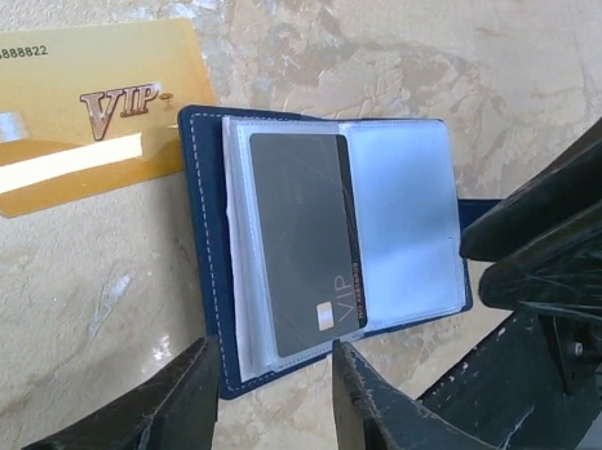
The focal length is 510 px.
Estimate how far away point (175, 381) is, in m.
0.107
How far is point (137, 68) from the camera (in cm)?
17.6
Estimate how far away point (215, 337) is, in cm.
15.3
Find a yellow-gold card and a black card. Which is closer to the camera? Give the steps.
Yellow-gold card: pixel (67, 110), depth: about 16.2 cm
Black card: pixel (300, 170), depth: about 19.8 cm
Compare the depths: 16.2 < 19.8
Closer: yellow-gold card
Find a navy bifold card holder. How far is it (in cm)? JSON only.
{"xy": [309, 225], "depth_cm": 20.1}
